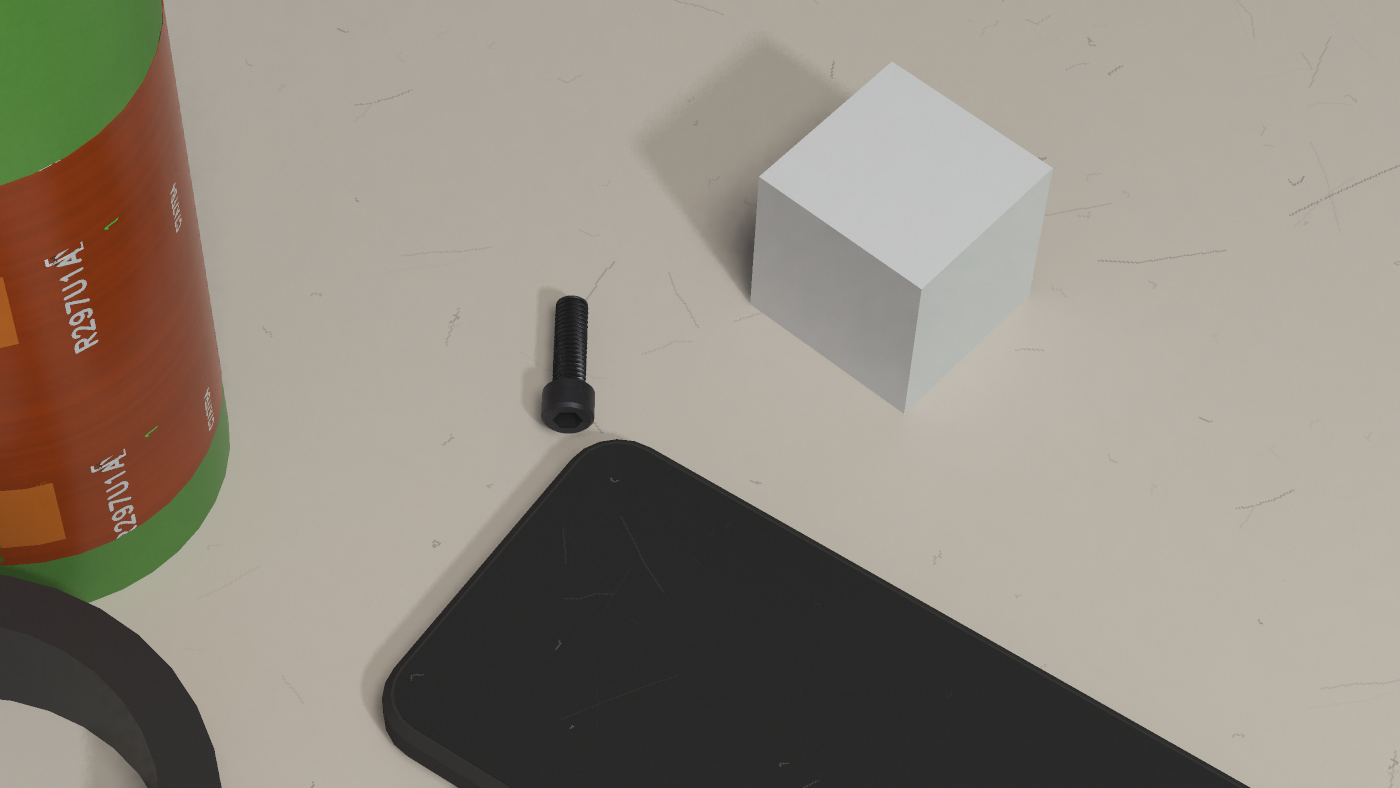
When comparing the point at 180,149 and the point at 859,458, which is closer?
the point at 180,149

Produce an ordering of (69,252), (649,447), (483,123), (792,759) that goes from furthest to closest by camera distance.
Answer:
1. (483,123)
2. (649,447)
3. (792,759)
4. (69,252)

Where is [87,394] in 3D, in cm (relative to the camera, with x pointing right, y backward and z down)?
(-9.5, -49.2, 0.0)

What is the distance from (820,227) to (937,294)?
0.023m

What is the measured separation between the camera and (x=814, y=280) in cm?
55.6

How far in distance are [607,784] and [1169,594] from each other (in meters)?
0.105

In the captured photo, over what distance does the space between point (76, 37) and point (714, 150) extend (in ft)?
0.600

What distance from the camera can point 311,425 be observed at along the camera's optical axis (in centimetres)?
55.8

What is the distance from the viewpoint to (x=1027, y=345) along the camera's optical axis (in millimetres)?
573

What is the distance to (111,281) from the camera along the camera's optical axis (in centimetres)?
47.8

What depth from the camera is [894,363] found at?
0.555 metres

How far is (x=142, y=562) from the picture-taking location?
0.535 metres

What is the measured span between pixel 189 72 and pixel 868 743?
0.194 m

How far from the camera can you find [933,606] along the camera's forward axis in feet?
1.771

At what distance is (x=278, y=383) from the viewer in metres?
0.563

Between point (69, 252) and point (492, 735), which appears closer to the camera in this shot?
point (69, 252)

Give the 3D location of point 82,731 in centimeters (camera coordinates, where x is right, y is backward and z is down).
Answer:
(-10.1, -52.1, 5.5)
